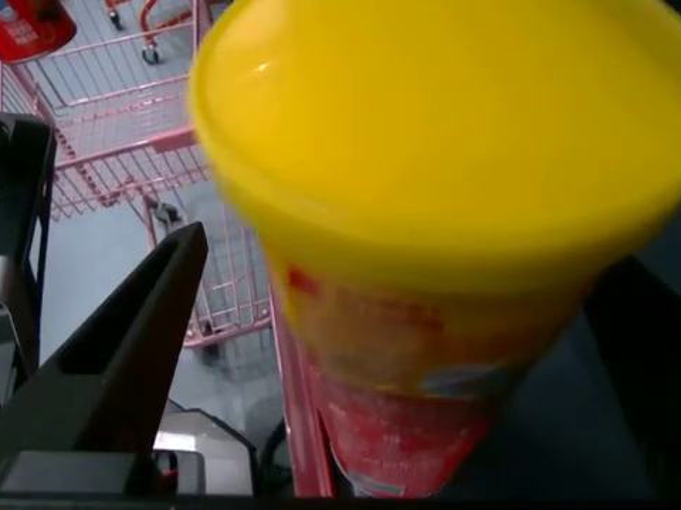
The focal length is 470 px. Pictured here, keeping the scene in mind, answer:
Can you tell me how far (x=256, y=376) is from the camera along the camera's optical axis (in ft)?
3.99

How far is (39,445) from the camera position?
0.06 m

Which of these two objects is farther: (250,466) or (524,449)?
(250,466)

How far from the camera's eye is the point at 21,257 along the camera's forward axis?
457 mm

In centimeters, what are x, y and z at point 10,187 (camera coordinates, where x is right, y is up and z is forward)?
(-35.2, 7.2, 49.8)

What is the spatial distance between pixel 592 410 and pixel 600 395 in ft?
0.03

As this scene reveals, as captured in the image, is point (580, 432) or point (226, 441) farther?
point (226, 441)

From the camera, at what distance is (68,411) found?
0.07 meters

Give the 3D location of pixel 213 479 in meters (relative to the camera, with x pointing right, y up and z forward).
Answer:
(-0.236, -0.420, 0.867)

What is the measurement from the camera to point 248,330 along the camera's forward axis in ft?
4.10

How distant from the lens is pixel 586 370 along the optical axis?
24.0 centimetres

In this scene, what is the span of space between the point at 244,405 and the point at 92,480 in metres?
1.19

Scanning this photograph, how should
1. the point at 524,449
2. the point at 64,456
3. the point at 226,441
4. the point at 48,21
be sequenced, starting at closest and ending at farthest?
the point at 64,456 < the point at 524,449 < the point at 48,21 < the point at 226,441

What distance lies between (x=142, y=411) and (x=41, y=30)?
421 mm

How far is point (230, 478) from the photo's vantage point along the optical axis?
2.893 ft

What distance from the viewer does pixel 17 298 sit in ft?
1.44

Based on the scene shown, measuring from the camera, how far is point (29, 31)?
377mm

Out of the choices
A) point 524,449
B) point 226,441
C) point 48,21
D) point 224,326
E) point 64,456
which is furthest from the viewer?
point 224,326

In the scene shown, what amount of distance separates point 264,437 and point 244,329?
283 millimetres

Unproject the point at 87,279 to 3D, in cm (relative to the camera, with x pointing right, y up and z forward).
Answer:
(-78.5, -7.8, 144.7)

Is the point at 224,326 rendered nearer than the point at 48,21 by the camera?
No

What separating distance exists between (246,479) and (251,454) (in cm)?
4.8
